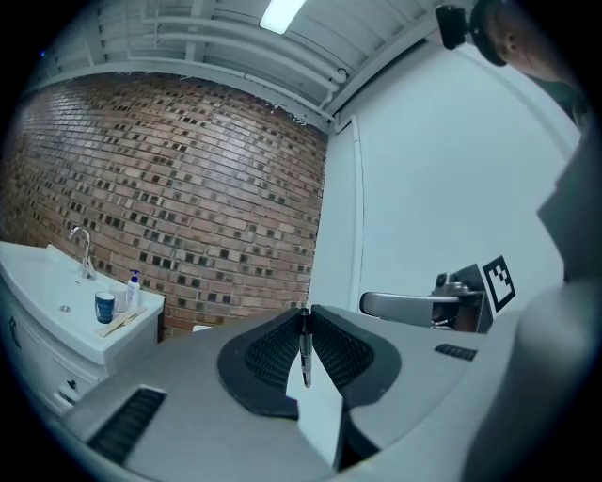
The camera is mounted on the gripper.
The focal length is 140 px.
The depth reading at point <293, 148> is 1011 millimeters.
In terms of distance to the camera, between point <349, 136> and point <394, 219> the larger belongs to point <349, 136>.
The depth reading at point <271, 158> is 906 millimeters.
